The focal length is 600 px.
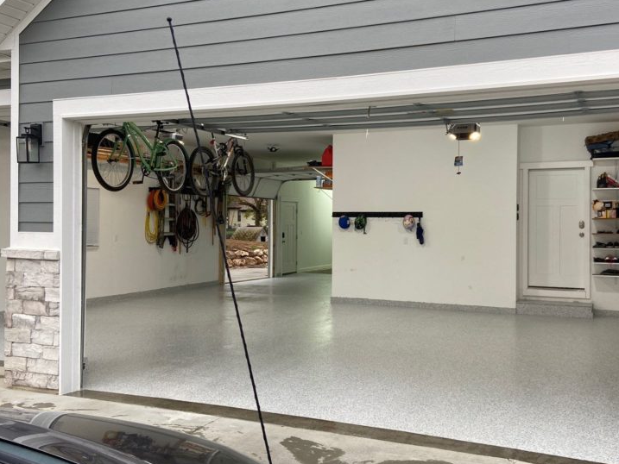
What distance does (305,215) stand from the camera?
54.0 feet

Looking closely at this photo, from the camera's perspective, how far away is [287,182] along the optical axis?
50.4 ft

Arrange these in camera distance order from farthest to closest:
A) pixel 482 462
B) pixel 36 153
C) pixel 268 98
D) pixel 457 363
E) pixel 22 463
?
pixel 457 363 > pixel 36 153 > pixel 268 98 > pixel 482 462 > pixel 22 463

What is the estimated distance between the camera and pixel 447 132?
22.5 ft

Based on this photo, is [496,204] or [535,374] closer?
[535,374]

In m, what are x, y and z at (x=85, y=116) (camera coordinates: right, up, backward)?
(-1.68, 0.87, -4.55)

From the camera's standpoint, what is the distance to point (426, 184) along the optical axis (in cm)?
933

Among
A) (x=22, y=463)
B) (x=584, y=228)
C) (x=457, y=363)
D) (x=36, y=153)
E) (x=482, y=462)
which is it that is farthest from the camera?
(x=584, y=228)

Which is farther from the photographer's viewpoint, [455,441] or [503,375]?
[503,375]

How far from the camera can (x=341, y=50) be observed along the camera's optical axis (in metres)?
3.71

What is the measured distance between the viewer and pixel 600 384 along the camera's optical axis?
4811mm

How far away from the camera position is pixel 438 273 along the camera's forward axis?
9.21 meters

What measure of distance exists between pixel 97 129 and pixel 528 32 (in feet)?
19.0

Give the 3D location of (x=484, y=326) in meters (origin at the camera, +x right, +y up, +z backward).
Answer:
(2.25, -1.21, -7.58)

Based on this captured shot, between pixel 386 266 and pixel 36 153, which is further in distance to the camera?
pixel 386 266

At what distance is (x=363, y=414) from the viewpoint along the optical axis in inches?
160

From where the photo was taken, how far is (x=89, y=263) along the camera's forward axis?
9373 millimetres

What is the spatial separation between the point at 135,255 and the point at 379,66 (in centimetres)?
787

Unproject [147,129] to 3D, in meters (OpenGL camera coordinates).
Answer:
(-1.98, 1.25, -7.37)

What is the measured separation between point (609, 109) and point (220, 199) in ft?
26.0

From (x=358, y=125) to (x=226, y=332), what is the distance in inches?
121

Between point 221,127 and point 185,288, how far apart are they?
17.8ft

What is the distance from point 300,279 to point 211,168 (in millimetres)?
6380
